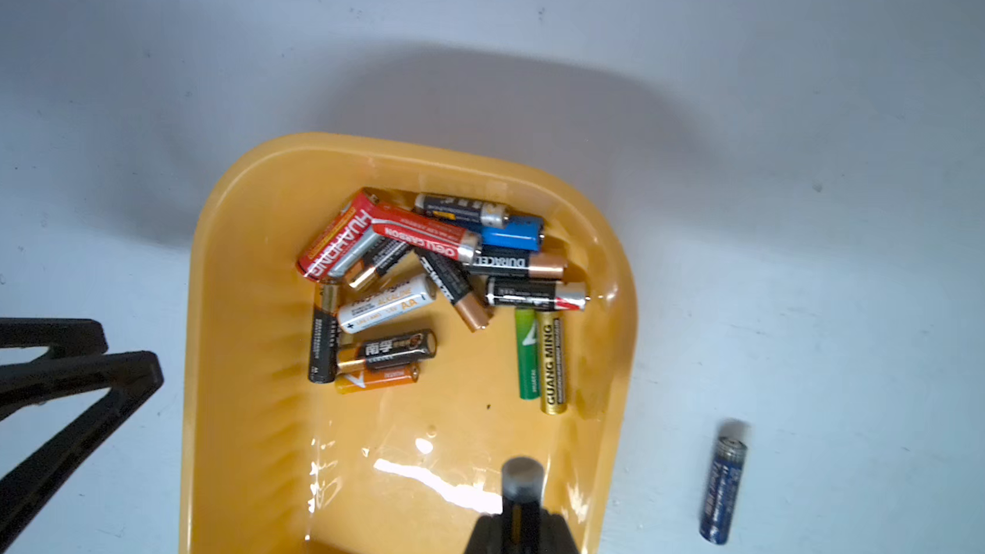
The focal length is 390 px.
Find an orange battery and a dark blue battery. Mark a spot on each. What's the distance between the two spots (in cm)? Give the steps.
Orange battery: pixel (361, 380), depth: about 20.3 cm
Dark blue battery: pixel (729, 455), depth: about 18.6 cm
Difference in the image plane: about 18.5 cm
Depth difference = 20.3 - 18.6 = 1.7 cm
Total distance = sqrt(difference in the image plane^2 + depth difference^2) = sqrt(18.5^2 + 1.7^2) = 18.6 cm
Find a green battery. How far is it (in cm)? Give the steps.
Pixel: (523, 315)
Edge pixels: (525, 309), (530, 399)
Span in pixels = sqrt((530 - 525)^2 + (399 - 309)^2) = 90 px
Physical span: about 4.2 cm
Distance from the camera = focal length * physical span / span in pixels = 390 * 4.2 / 90 = 18.2 cm
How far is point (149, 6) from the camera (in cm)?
20.2
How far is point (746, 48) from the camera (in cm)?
17.5
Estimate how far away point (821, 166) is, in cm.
17.7
